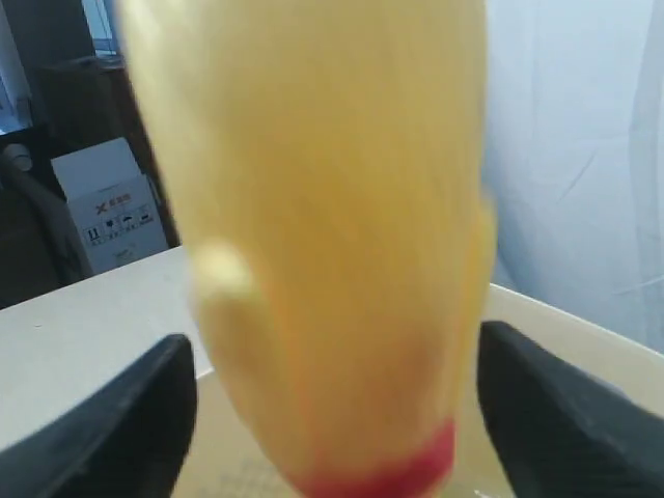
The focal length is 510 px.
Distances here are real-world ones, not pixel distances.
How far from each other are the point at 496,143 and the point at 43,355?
568mm

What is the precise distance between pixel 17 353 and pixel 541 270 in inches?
23.76

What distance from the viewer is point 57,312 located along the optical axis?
0.631m

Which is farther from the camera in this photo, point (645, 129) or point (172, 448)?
point (645, 129)

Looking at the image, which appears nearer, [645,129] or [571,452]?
[571,452]

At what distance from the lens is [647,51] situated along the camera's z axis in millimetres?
465

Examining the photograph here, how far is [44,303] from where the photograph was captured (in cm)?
65.6

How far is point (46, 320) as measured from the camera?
61.8 cm

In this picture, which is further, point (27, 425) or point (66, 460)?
point (27, 425)

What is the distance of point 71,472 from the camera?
2.66 inches

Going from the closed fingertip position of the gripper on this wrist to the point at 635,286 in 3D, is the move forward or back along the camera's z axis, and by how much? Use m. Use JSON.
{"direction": "forward", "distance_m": 0.399}

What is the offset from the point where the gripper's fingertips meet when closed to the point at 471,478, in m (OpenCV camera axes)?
(0.092, 0.133, 0.224)

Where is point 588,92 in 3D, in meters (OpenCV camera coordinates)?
(0.257, -0.135, 0.514)

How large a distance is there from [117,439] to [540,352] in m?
0.077

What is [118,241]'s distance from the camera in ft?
4.619

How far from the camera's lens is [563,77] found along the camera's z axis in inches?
20.93

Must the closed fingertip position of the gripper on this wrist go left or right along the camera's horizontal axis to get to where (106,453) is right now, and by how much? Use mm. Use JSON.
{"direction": "left", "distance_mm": 35}

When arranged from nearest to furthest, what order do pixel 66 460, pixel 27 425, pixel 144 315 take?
pixel 66 460 < pixel 27 425 < pixel 144 315

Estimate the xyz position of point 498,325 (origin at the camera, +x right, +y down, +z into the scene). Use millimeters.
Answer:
(37, 21, 114)

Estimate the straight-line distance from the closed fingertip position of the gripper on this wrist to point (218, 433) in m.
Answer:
0.193

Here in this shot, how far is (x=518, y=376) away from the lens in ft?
0.317

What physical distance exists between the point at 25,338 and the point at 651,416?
0.649 meters

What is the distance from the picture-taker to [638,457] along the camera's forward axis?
0.214 ft

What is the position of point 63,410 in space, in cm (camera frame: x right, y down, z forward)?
(-24.3, 16.5, 47.0)

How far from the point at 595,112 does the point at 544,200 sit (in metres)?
0.115

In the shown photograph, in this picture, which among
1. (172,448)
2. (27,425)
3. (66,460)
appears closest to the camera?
(66,460)

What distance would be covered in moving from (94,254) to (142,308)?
2.758 ft
